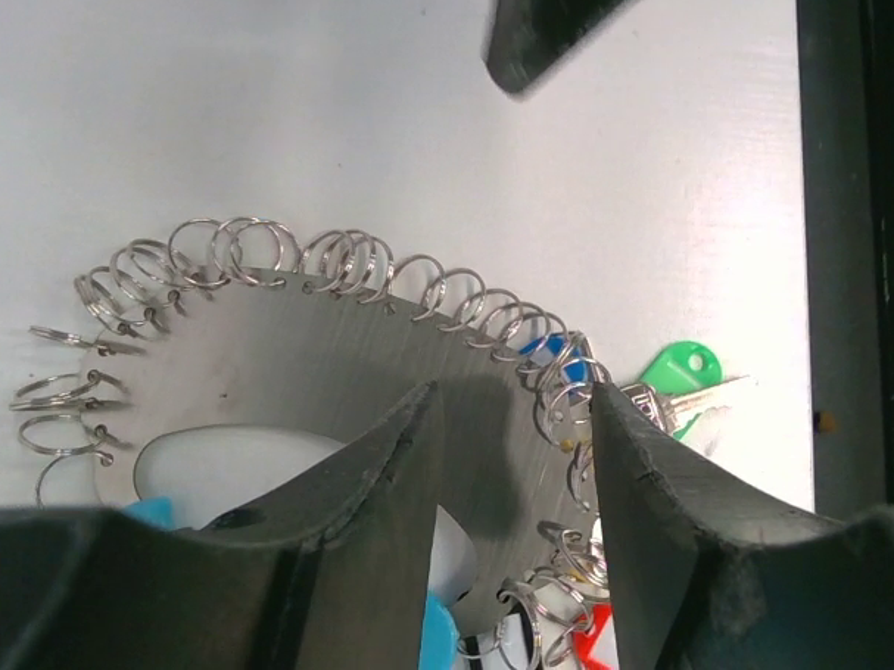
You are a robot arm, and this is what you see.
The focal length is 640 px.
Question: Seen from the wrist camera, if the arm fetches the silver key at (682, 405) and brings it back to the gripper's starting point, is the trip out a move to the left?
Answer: no

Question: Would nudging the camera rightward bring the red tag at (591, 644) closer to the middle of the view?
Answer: yes

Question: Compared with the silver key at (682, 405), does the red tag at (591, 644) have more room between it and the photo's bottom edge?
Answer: no

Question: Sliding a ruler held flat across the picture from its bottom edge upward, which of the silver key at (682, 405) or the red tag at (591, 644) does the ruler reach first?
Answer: the red tag

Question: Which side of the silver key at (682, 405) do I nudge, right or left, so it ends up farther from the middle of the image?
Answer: left

